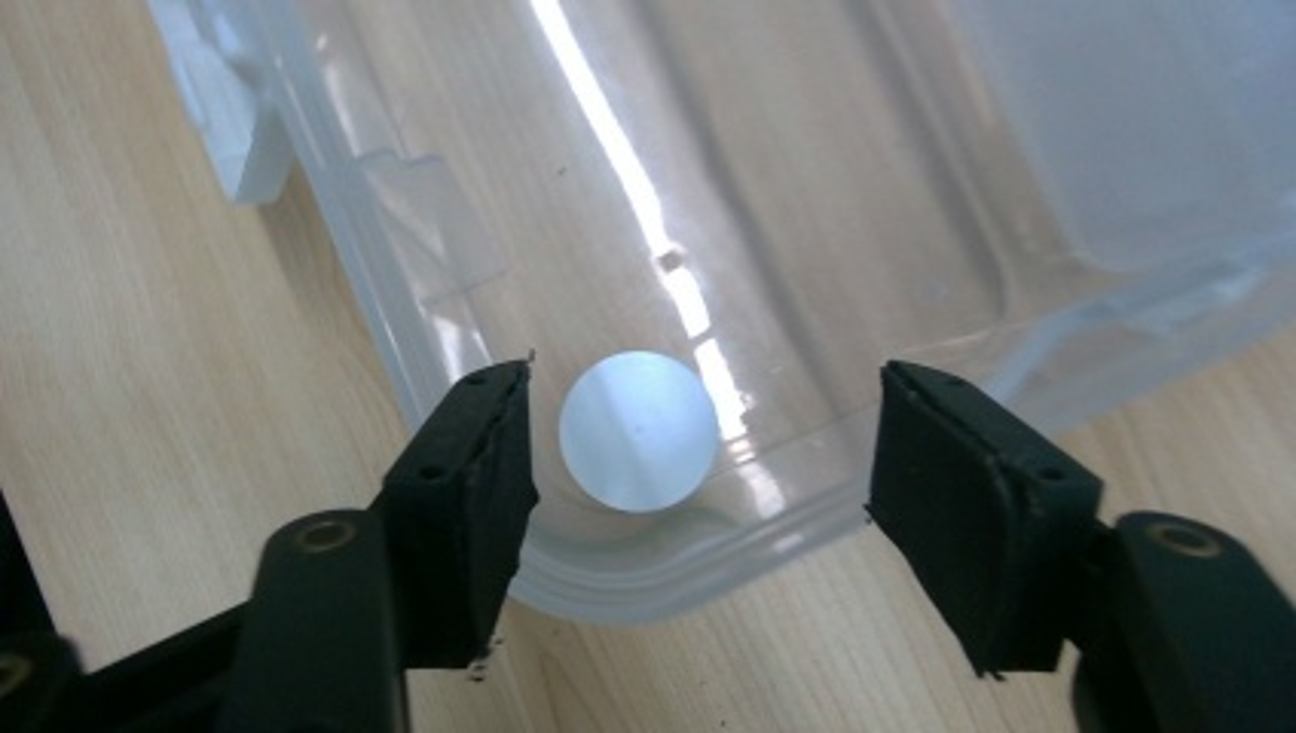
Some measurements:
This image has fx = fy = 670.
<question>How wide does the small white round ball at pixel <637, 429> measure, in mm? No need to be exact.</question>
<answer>39 mm</answer>
